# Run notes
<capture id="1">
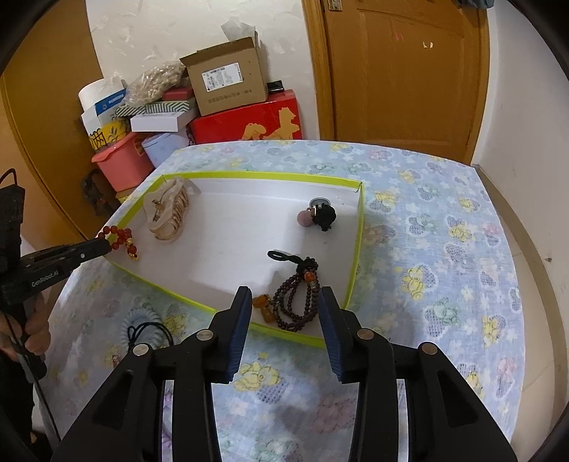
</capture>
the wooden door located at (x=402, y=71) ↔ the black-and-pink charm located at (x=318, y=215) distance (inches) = 34.9
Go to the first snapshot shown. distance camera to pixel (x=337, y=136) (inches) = 34.1
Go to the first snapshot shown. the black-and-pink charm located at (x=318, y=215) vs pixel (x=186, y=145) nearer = black-and-pink charm located at (x=318, y=215)
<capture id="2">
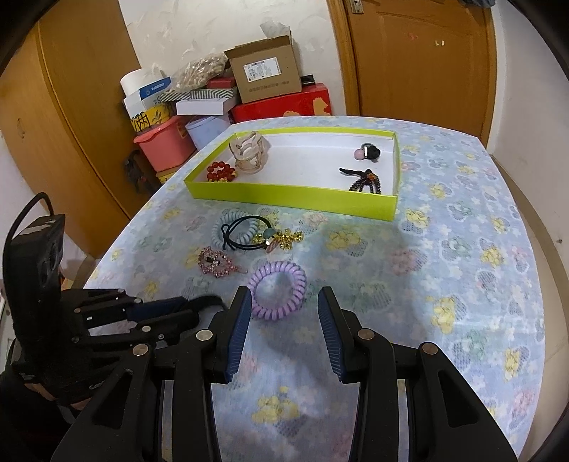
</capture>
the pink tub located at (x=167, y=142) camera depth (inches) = 30.0
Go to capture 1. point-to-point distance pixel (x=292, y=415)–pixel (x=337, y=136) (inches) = 38.2
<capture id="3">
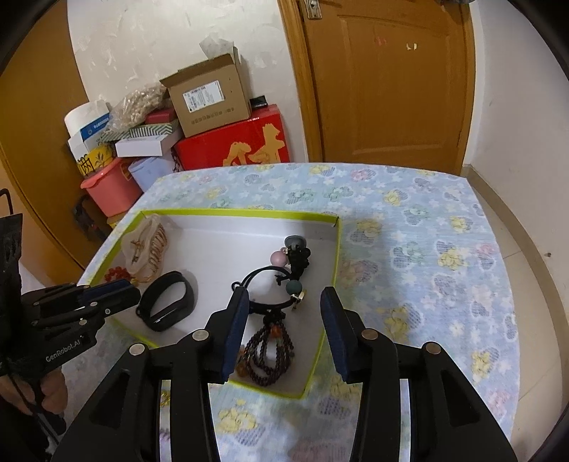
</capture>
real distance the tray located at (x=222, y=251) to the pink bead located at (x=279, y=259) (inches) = 2.8
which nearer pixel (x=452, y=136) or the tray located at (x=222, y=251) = tray located at (x=222, y=251)
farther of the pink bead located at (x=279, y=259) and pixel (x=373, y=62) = pixel (x=373, y=62)
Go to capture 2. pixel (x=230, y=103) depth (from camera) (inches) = 27.8
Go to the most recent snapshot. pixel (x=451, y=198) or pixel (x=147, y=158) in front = pixel (x=451, y=198)
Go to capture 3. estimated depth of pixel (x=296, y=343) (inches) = 6.0
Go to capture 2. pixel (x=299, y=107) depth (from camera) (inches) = 29.8
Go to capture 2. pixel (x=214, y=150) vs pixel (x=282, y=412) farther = pixel (x=214, y=150)
